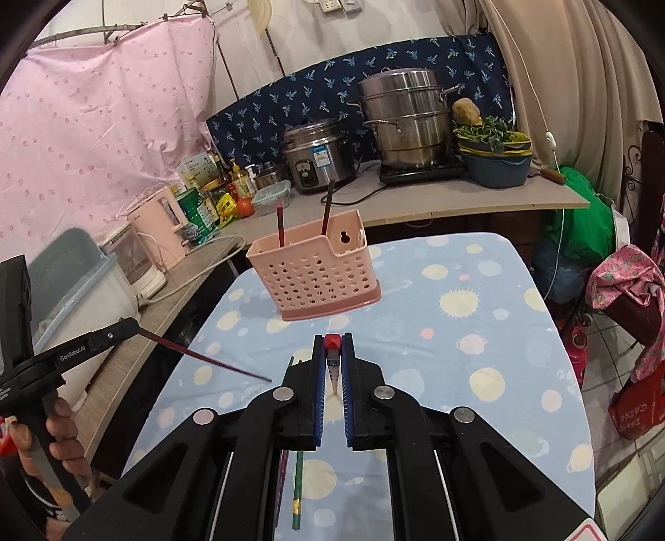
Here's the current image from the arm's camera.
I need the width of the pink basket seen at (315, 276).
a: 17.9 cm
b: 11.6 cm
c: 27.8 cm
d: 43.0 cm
a: 17.9 cm
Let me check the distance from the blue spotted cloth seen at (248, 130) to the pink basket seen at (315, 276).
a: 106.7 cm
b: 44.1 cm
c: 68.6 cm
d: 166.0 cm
a: 106.7 cm
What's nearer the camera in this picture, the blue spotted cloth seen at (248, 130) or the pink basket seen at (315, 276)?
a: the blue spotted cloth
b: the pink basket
b: the pink basket
